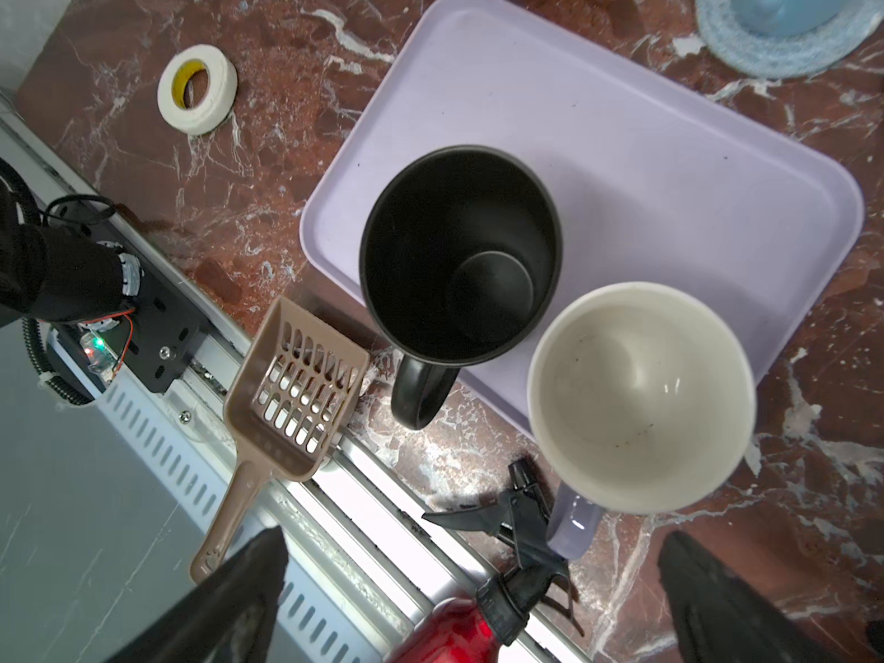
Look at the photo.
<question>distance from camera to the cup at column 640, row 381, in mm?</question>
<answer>Close to 231 millimetres.</answer>
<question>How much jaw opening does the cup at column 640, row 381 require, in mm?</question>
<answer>85 millimetres</answer>
